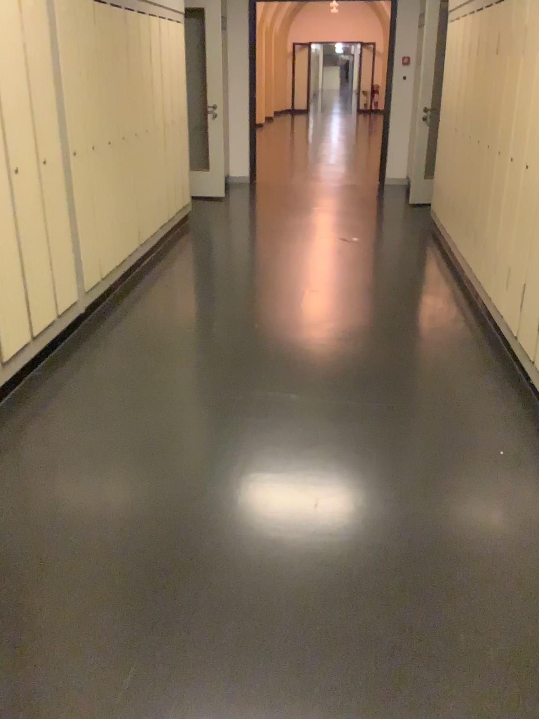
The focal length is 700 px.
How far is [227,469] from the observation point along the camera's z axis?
2633 mm

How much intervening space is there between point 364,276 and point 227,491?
281 centimetres

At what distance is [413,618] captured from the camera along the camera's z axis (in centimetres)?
192

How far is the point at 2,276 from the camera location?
2.96 meters

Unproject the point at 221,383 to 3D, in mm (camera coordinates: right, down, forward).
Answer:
(-233, 118, 3321)

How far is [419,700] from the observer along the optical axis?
5.50ft

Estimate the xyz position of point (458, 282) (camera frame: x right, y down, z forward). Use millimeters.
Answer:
(1331, -538, 4921)

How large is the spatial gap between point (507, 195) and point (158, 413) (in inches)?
82.2

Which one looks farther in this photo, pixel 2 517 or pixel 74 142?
pixel 74 142

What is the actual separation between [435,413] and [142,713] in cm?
184

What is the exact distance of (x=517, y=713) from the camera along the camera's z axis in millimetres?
1642

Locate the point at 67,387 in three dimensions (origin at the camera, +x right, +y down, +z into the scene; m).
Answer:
(-0.95, 0.13, 3.27)

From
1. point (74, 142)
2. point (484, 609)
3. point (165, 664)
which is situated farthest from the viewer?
point (74, 142)

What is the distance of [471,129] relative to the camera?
4712 millimetres

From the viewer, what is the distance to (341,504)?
2.41m

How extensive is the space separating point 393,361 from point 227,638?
201 cm

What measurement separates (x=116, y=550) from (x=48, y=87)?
2.37 metres

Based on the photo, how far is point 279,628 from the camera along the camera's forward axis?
188 cm

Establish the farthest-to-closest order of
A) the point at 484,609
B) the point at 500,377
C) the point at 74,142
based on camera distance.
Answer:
1. the point at 74,142
2. the point at 500,377
3. the point at 484,609

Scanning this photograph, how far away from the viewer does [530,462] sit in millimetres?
2666

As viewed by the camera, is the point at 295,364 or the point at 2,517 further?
the point at 295,364

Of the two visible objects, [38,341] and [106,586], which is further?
[38,341]

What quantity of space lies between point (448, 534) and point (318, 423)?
84 cm
